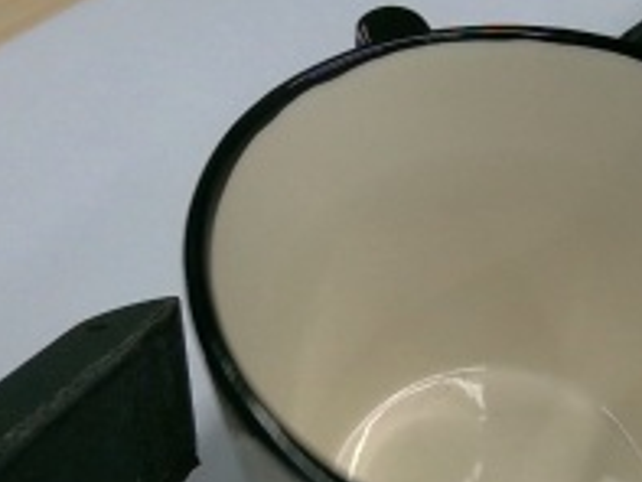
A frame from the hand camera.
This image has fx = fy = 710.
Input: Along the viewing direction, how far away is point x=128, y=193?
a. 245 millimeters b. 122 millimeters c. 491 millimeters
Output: a
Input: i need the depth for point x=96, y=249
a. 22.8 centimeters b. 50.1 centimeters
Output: a
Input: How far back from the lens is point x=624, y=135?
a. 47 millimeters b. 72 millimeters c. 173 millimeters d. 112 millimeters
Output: d
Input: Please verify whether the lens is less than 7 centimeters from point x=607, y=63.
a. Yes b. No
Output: b
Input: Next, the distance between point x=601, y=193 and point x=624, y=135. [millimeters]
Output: 12 millimeters
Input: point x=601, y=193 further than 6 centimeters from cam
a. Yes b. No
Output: a
